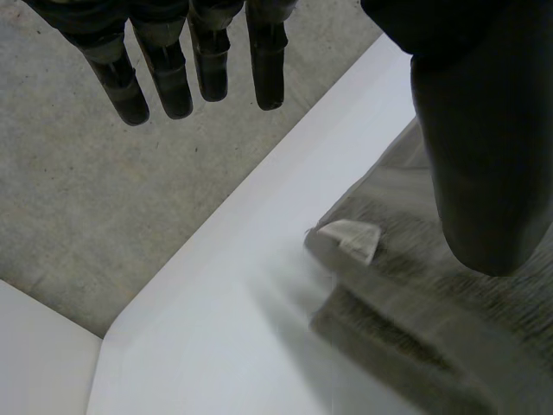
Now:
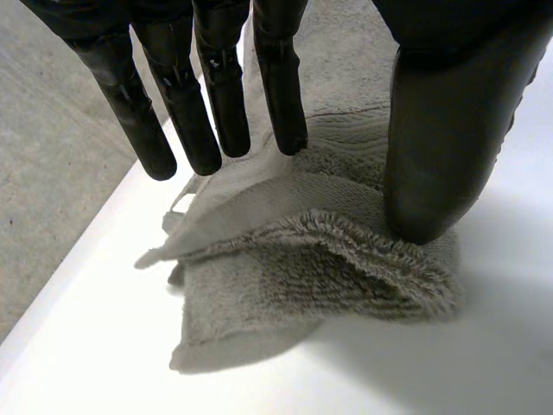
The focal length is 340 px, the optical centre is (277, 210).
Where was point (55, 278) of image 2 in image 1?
[224, 210]
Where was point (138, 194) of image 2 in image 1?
[320, 138]
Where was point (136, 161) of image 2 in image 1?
[309, 111]
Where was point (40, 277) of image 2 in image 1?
[208, 206]
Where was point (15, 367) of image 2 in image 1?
[193, 278]
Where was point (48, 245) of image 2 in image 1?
[220, 179]
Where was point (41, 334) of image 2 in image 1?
[218, 254]
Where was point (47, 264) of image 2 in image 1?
[216, 196]
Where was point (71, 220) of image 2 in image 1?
[242, 158]
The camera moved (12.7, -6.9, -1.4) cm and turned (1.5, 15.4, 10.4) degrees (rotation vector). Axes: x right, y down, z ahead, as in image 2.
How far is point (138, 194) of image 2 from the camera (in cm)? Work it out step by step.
Same point in image 1: (320, 138)
Lens distortion: small
Without the rotation = (320, 138) rotated by (-1.5, -15.4, -10.4) degrees = (216, 149)
Disparity in x = 216 - 138 = 78 px
Pixels from centre = 216 - 277 = -61 px
Depth = (focal length * move right - pixels from centre * move ahead) / disparity = (340 * 12.7 - (-61) * (-1.4)) / 78 = (4318 - 85.4) / 78 = 4232.6 / 78 = 54.3 cm
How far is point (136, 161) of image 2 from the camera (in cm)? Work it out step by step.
Same point in image 1: (309, 111)
Lens distortion: small
Without the rotation = (309, 111) rotated by (-1.5, -15.4, -10.4) degrees = (200, 123)
Disparity in x = 200 - 136 = 64 px
Pixels from centre = 200 - 277 = -77 px
Depth = (focal length * move right - pixels from centre * move ahead) / disparity = (340 * 12.7 - (-77) * (-1.4)) / 64 = (4318 - 107.8) / 64 = 4210.2 / 64 = 65.8 cm
